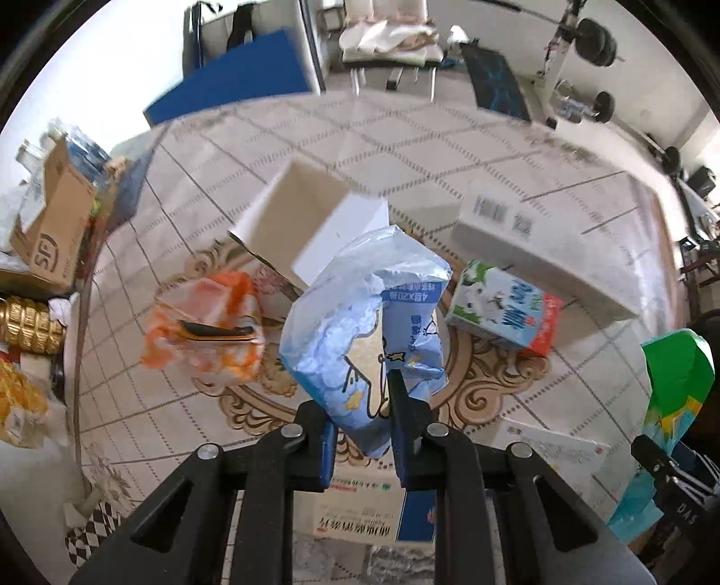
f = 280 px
Which is further off, the long white box near (540, 244) or the spot near (406, 131)? The spot near (406, 131).
Is the surface at (284, 147) farther from the camera than the surface at (494, 241), or is it the other way around? The surface at (284, 147).
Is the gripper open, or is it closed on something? The gripper is closed on a crumpled plastic wrapper.
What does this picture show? A black robot gripper holds a blue and white plastic wrapper above a patterned table scattered with boxes and packaging, with exercise weights in the background.
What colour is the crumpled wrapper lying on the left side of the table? Orange and clear
Could you estimate how far the surface at (217, 164) is from the camera? A rough figure will do. Approx. 0.31 metres.
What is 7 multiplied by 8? 56
